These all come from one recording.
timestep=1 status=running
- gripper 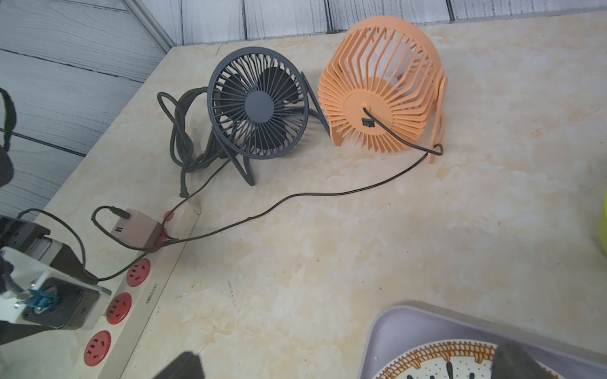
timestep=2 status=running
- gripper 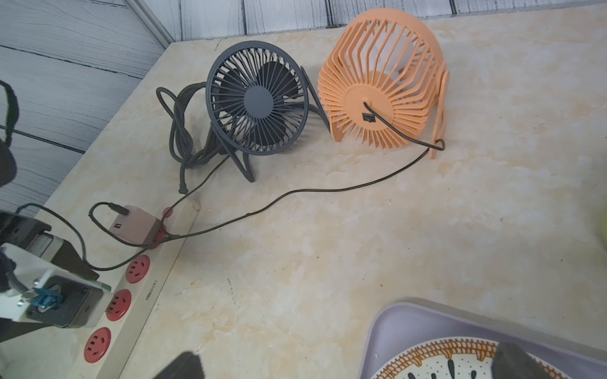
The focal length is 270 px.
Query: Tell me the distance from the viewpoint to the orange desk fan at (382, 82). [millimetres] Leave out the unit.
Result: 293
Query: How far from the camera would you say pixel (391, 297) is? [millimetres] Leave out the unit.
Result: 266
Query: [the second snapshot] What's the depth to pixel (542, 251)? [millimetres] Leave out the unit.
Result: 232
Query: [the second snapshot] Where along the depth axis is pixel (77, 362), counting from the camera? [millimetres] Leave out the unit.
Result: 352
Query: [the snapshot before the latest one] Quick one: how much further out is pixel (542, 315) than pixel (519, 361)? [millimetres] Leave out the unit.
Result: 140
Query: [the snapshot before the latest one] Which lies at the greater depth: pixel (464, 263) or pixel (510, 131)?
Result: pixel (510, 131)
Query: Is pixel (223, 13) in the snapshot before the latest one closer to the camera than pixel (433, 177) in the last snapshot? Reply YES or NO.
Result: NO
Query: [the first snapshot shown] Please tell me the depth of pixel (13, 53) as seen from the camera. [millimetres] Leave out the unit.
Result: 602
